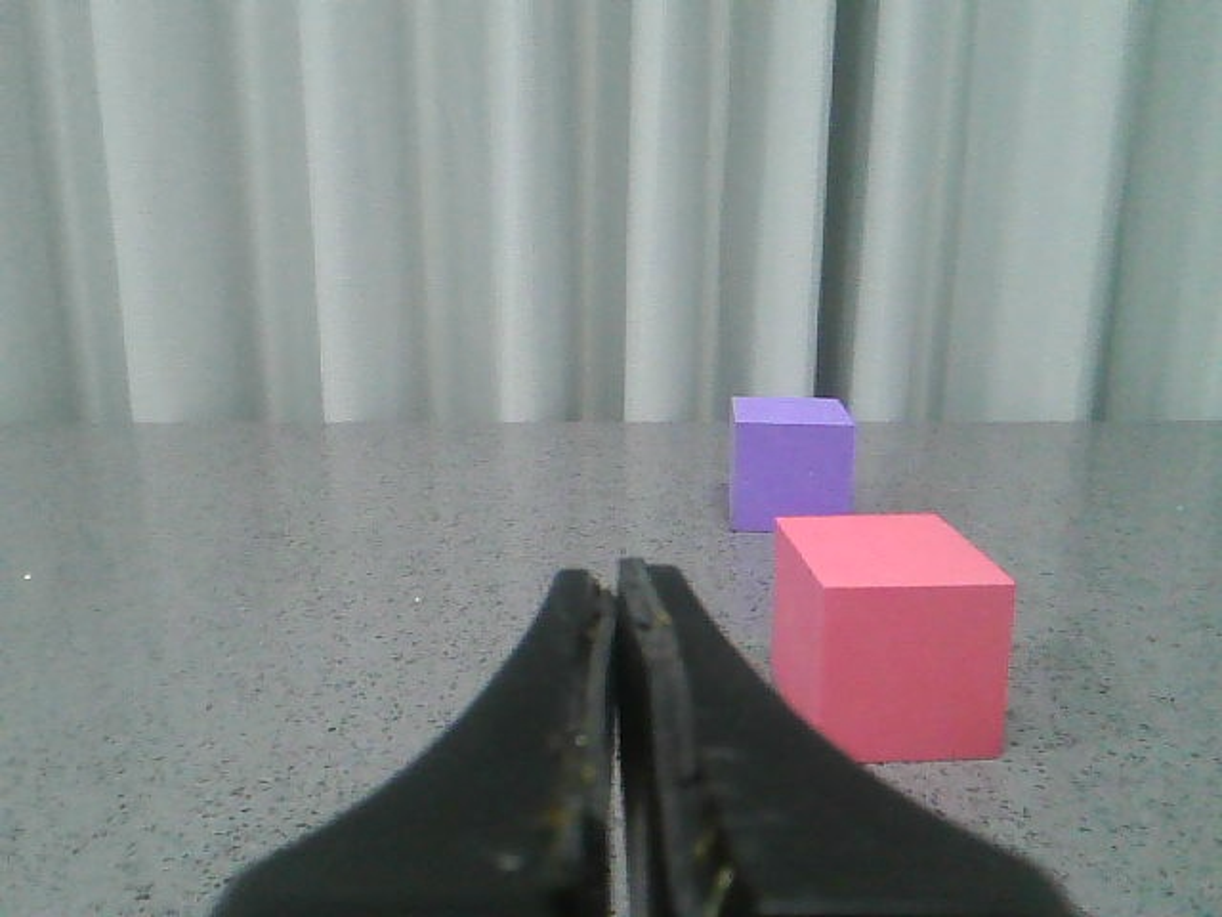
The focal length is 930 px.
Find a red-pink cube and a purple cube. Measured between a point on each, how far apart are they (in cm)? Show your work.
Red-pink cube: pixel (892, 633), depth ~ 28.8 cm
Purple cube: pixel (791, 461), depth ~ 48.1 cm
Gap across the image ~ 4.4 cm
Depth gap = 48.1 - 28.8 = 19.3 cm
Total distance = sqrt(gap across the image**2 + depth gap**2) = sqrt(4.4**2 + 19.3**2) = 19.8 cm
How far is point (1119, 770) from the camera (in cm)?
29.5
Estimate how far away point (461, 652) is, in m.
0.367
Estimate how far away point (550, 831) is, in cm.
5.8
